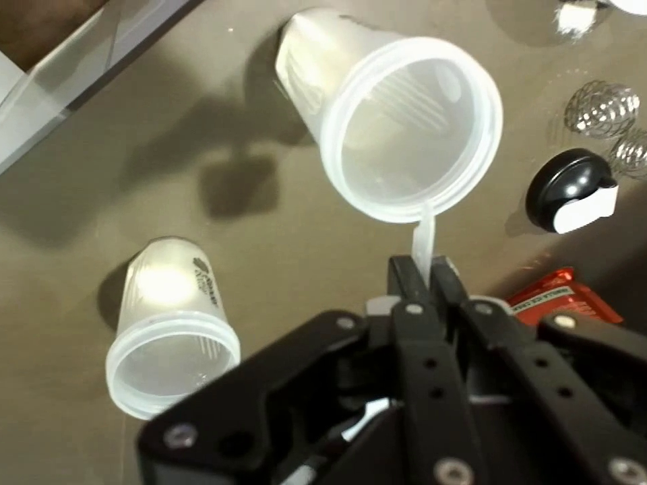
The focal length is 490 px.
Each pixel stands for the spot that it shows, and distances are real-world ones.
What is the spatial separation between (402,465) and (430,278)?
86 mm

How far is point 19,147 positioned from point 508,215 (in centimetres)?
46.3

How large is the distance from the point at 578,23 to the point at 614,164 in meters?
0.164

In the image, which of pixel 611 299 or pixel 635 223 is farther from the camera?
pixel 611 299

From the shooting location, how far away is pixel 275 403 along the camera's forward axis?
0.096m

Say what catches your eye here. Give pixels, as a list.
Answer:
- scoop handle [424, 238]

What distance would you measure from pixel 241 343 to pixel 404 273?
0.404 metres

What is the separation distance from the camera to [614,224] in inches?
23.44

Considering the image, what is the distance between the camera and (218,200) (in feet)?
1.420

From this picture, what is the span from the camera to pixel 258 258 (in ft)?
1.564

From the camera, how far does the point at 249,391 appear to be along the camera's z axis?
0.317ft

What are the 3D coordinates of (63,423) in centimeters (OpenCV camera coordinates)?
(-27.2, 18.9, 52.2)

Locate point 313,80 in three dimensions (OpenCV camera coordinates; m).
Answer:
(-0.005, -0.088, 0.269)

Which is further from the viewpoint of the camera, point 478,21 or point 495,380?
point 478,21

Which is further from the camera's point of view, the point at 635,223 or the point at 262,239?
the point at 635,223

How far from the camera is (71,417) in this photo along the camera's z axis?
0.523 meters

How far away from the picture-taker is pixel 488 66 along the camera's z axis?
0.434 meters

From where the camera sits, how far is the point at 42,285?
43.2cm
